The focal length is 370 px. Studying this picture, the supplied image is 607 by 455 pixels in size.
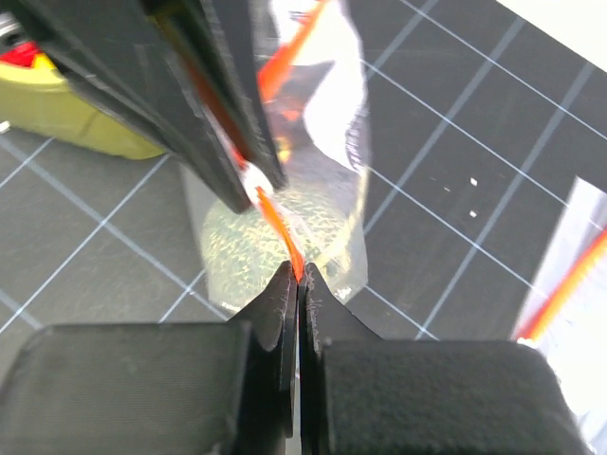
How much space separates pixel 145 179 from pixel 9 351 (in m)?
0.197

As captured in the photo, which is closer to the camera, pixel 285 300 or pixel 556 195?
pixel 285 300

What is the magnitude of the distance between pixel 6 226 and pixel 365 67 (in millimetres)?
415

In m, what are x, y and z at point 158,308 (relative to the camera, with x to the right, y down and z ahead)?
(-0.139, 0.078, 0.353)

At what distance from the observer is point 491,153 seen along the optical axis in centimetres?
42.4

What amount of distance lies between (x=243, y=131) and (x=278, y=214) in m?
0.033

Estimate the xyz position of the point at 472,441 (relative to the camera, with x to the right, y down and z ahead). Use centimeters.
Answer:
(1.3, 1.7, 2.9)

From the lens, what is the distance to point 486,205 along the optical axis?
408 mm

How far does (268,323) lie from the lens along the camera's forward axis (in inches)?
3.37

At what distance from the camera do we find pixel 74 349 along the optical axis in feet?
0.108

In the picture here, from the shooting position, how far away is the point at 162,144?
0.135 meters

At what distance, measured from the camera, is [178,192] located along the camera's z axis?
0.381m

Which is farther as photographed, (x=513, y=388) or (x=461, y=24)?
(x=461, y=24)

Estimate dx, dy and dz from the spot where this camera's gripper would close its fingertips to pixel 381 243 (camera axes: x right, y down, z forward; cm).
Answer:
(8.3, -0.1, 23.8)

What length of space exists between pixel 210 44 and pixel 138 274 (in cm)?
30.8

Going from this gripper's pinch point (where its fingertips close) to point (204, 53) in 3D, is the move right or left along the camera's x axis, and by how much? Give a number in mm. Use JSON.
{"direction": "left", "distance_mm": 26}

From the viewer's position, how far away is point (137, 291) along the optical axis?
355 mm

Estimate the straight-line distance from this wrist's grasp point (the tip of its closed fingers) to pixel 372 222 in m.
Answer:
0.255

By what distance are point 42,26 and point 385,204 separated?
0.339 m

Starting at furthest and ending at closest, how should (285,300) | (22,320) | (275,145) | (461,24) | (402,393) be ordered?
(461,24), (22,320), (275,145), (285,300), (402,393)

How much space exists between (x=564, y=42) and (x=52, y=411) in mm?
619

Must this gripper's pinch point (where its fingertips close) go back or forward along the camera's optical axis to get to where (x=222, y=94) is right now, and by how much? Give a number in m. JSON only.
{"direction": "back", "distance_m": 0.033}

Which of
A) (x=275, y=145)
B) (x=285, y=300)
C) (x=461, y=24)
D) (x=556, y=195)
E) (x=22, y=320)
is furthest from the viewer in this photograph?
(x=461, y=24)

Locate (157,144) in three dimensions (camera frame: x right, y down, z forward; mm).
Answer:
(-54, -30, 136)

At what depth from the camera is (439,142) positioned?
1.382ft

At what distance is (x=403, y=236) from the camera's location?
391 millimetres

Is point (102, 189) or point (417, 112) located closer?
point (102, 189)
